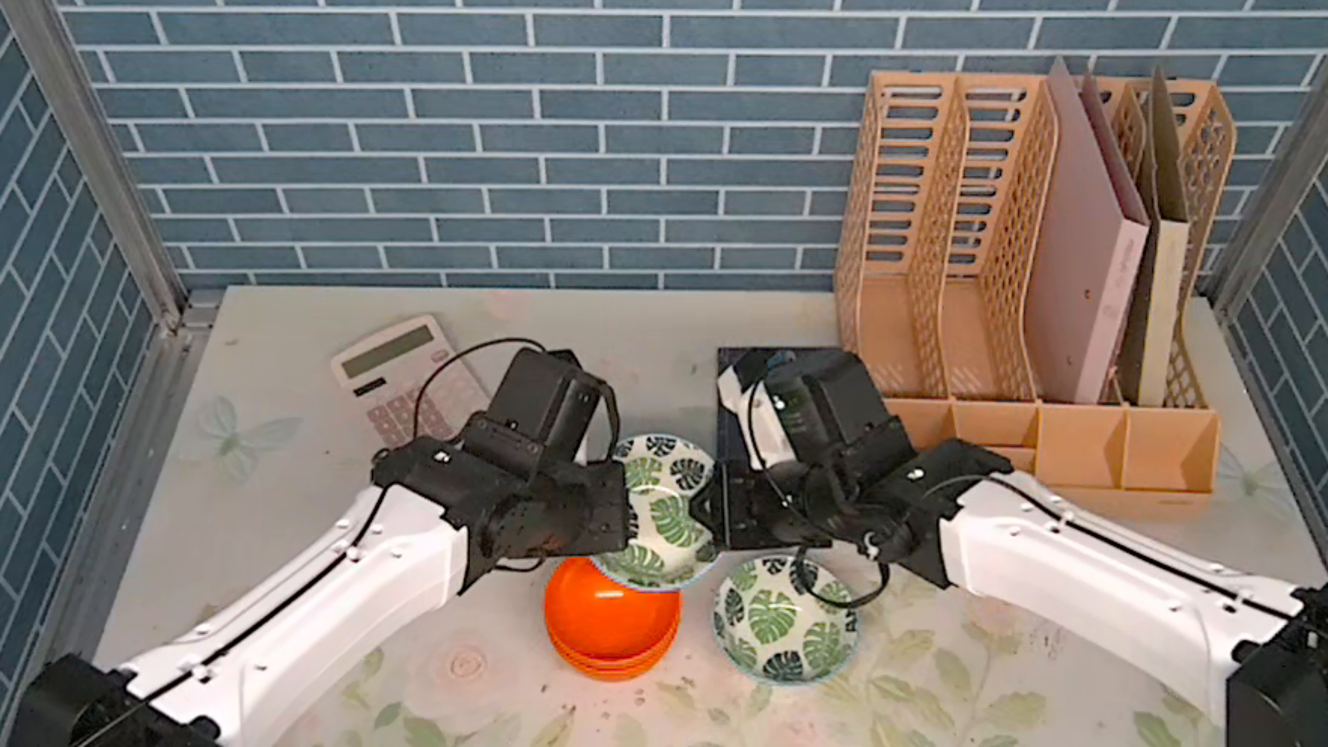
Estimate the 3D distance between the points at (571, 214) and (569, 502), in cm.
53.2
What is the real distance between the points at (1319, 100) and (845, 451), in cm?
71.3
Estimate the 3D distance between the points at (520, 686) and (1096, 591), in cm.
53.5
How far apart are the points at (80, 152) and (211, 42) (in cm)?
18.6
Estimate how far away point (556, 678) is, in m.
0.946
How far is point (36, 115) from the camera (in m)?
1.025
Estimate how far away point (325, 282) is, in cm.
125.2
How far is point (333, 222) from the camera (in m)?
1.201
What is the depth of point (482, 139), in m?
1.118
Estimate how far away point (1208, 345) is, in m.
1.226
